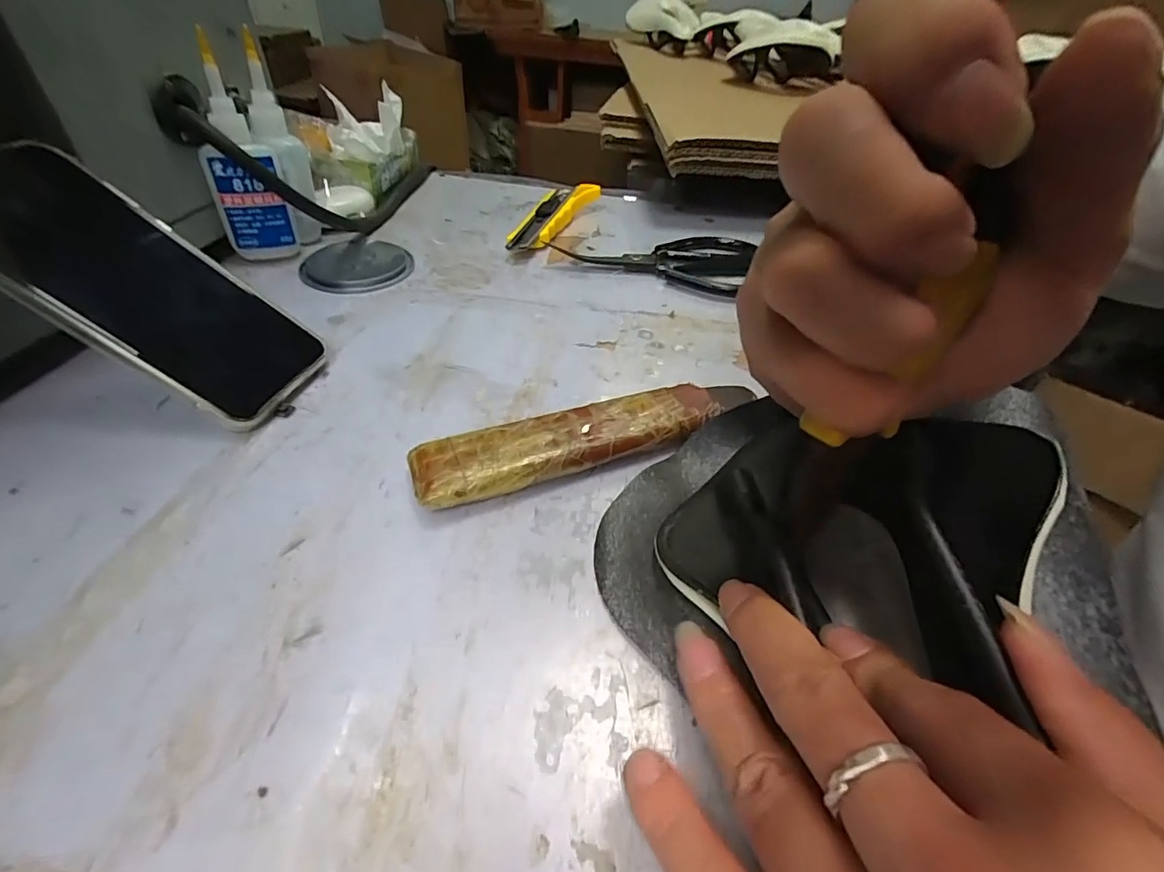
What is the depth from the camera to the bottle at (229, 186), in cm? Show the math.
Opposite edges: (195, 25), (280, 258)
True size parallel to the image plane ≈ 17.4 cm
Size in pixels = √((280 - 195)² + (258 - 25)²) = 248 px
Focal length ≈ 500 px
Distance from the camera = focal length · true size / size in pixels = 500 · 17.4 / 248 = 35.1 cm
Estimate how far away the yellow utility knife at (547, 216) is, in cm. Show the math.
Opposite edges: (514, 250), (586, 183)
True size parallel to the image plane ≈ 8.9 cm
Size in pixels = √((586 - 514)² + (250 - 183)²) = 98 px
Distance from the camera = focal length · true size / size in pixels = 500 · 8.9 / 98 = 45.4 cm
